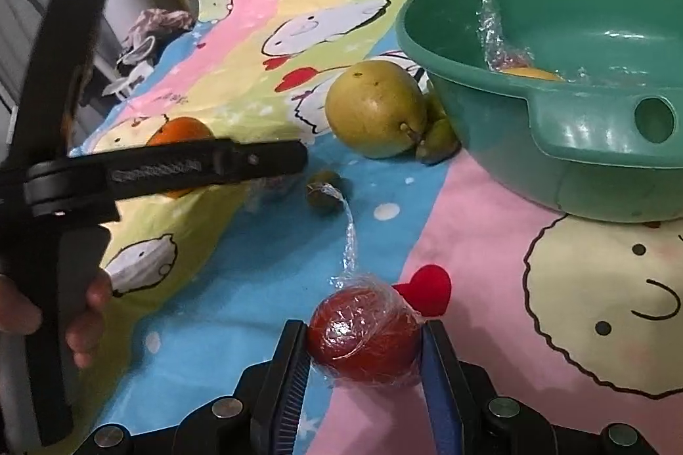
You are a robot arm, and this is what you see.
**Seen from the camera, does the green bowl at pixel (x=682, y=55) appear farther or closer than the red fruit at pixel (x=364, y=333)?**
Farther

**The green bowl at pixel (x=682, y=55) doesn't move. Which way, right or left, does the red fruit at pixel (x=364, y=333) need to travel in the image to reach it?**
Right

**Is the red fruit at pixel (x=364, y=333) narrow enough for a parallel gripper with a 2 cm stroke?**
No

**To get the green bowl at pixel (x=682, y=55) to the red fruit at pixel (x=364, y=333), which way does it have to go in the frame: down or up?**
Down

